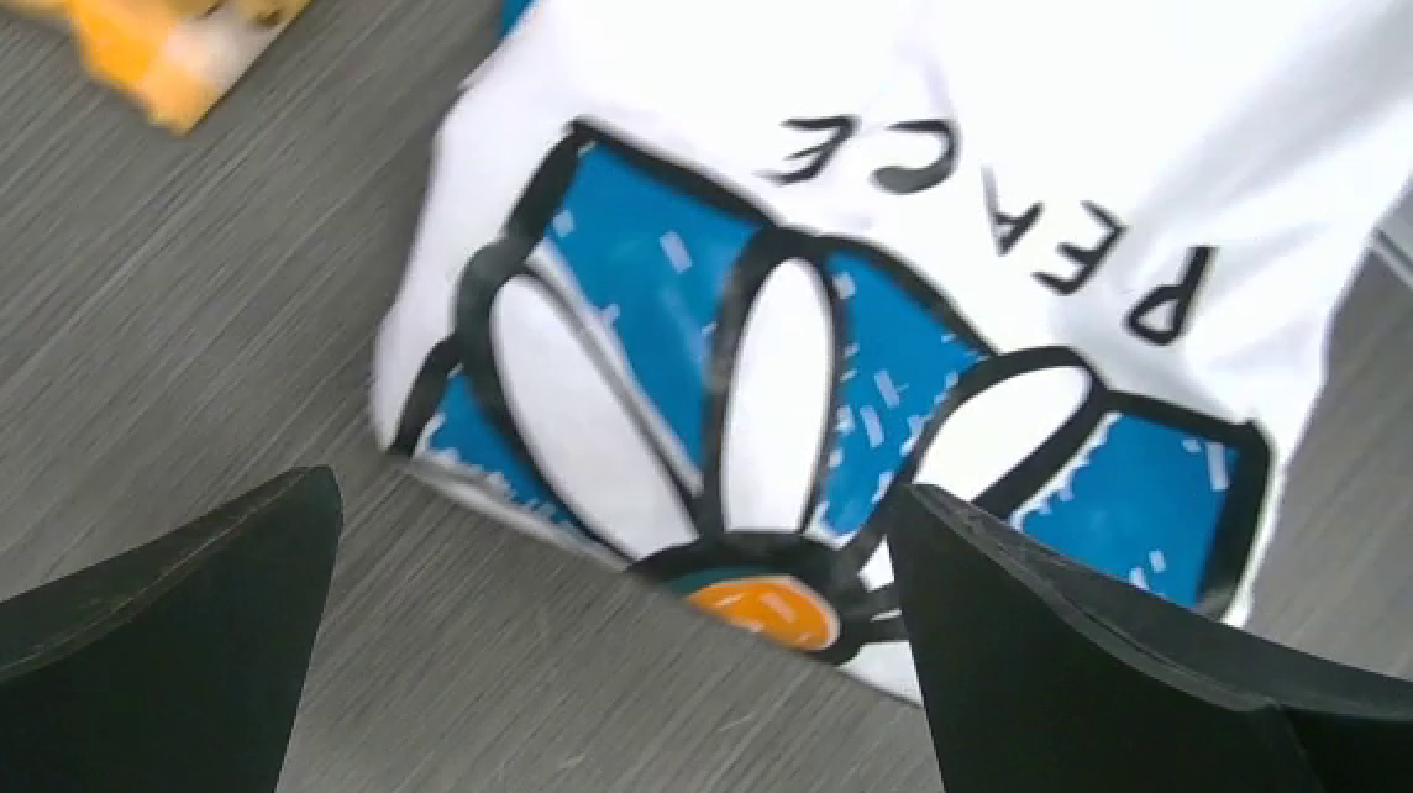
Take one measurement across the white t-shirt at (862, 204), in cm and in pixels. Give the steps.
Physical size ≈ 20.3 cm
Edge pixels: (488, 63), (1319, 377)
Size in pixels = √((1319 − 488)² + (377 − 63)²) = 888 px
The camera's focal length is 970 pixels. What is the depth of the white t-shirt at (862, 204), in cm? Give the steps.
Depth = focal length × physical size / size in pixels = 970 × 20.3 / 888 = 22.2 cm
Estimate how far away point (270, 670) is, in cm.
12.5
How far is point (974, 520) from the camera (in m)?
0.124
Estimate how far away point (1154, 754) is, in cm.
7.7
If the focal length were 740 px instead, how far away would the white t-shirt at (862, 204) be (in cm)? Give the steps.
Depth = focal length × physical size / size in pixels = 740 × 20.3 / 888 = 16.9 cm
